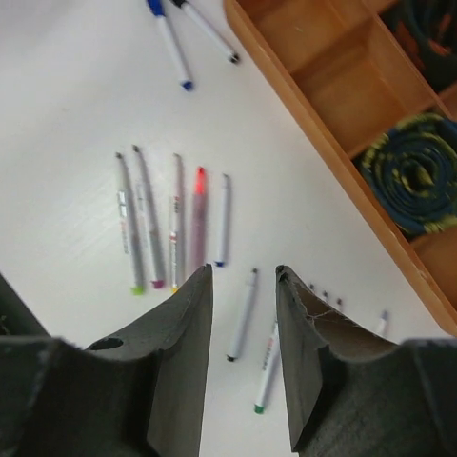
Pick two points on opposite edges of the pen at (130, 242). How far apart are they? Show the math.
Physical size ≈ 13.4 cm
Opposite edges: (118, 152), (138, 295)
Apparent size = √((138 - 118)² + (295 - 152)²) = 144 px
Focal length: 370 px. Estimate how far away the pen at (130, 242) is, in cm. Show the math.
Depth = focal length · physical size / apparent size = 370 · 13.4 / 144 = 34.4 cm
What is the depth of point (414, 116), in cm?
27.9
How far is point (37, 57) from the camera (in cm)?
35.7
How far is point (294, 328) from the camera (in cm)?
9.1
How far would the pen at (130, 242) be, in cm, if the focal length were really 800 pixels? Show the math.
Depth = focal length · physical size / apparent size = 800 · 13.4 / 144 = 74.4 cm
